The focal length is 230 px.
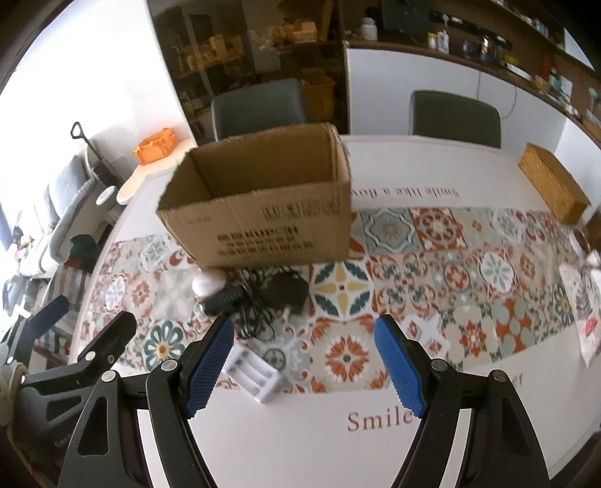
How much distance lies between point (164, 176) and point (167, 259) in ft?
1.193

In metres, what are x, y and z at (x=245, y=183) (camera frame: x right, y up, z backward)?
(-0.102, 0.130, -0.381)

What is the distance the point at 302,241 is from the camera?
0.293 meters

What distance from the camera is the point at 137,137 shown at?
1.267 m

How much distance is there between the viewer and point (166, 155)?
125.3 cm

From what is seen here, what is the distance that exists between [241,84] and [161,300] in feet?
3.570

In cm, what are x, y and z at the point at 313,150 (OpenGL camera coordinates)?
(1.5, 16.7, -33.1)

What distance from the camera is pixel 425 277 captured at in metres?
0.309

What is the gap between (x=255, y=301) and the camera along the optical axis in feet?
0.993

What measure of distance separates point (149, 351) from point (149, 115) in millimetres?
1700

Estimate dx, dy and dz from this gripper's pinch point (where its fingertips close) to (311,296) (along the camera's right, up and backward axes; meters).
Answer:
(0.009, -0.016, -0.190)

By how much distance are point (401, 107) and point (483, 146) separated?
18.69 inches

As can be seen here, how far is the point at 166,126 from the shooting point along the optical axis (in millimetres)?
1258

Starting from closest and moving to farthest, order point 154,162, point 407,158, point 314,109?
point 407,158 → point 314,109 → point 154,162

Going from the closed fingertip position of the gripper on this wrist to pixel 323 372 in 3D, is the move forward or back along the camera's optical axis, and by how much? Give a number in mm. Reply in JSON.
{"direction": "forward", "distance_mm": 129}

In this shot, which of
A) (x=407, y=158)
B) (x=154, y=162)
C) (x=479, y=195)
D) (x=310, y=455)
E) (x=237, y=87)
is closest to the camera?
(x=310, y=455)

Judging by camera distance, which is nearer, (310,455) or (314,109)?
(310,455)

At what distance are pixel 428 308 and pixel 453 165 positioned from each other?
1.320ft

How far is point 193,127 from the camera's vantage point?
1025 millimetres

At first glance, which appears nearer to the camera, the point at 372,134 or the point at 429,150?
the point at 429,150

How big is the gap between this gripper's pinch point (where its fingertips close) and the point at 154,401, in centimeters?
9.2

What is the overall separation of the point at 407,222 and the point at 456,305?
165 mm

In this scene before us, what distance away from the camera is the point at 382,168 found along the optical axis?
46.4cm

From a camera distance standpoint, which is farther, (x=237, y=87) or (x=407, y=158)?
(x=237, y=87)

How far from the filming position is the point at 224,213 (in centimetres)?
24.3

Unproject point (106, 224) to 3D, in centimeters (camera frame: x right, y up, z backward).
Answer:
(-184.7, 32.1, -156.1)

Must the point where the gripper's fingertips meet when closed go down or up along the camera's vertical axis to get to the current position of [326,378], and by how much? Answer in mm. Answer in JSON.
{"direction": "down", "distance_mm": 109}
